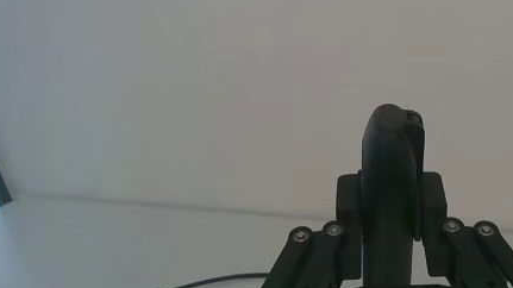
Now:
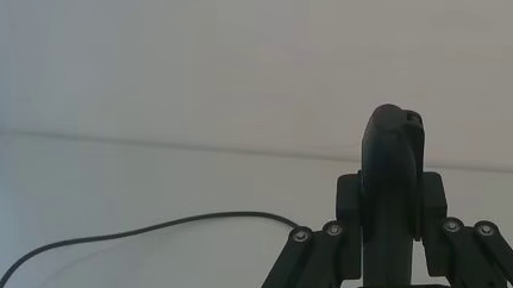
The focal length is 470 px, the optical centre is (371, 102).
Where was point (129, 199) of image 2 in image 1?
[147, 262]
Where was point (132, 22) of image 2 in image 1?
[154, 94]
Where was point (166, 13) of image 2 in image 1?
[186, 86]
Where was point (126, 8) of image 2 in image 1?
[150, 82]
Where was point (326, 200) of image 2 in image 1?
hidden
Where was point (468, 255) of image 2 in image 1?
on the gripper
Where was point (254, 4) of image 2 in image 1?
[268, 79]
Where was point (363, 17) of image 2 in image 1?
[368, 90]
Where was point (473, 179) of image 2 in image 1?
hidden
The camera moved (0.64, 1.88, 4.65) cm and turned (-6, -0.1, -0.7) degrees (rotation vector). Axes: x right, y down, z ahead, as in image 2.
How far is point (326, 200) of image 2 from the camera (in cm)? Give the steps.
Same point in image 1: hidden, so can't triangulate
Estimated depth ≈ 48.5 cm
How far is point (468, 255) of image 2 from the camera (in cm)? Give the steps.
Same point in image 1: it moves with the camera, so can't triangulate
Estimated depth ≈ 13.7 cm
